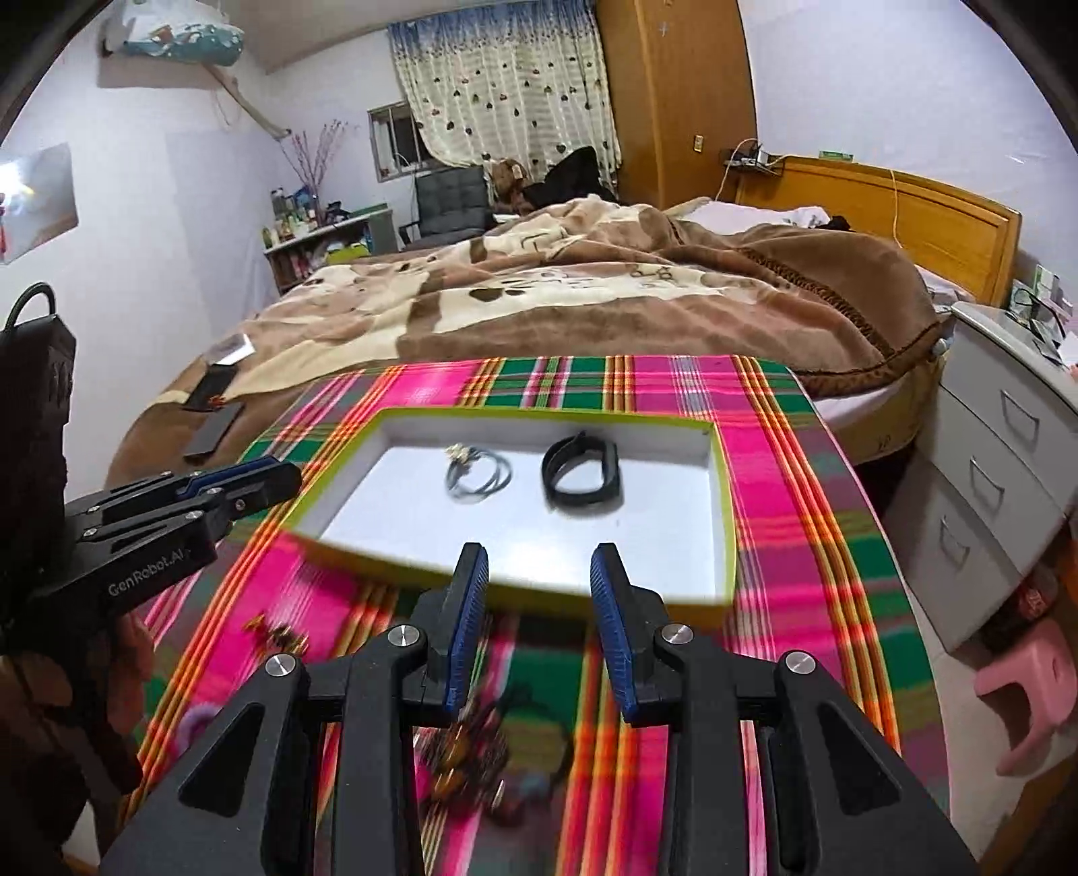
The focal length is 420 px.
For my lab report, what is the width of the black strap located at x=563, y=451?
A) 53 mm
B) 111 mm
A)
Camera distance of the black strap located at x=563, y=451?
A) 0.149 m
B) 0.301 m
B)
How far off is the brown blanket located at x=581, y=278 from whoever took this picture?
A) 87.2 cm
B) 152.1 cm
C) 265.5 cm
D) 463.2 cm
A)
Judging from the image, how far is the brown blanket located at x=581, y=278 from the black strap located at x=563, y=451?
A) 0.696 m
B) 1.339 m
A)
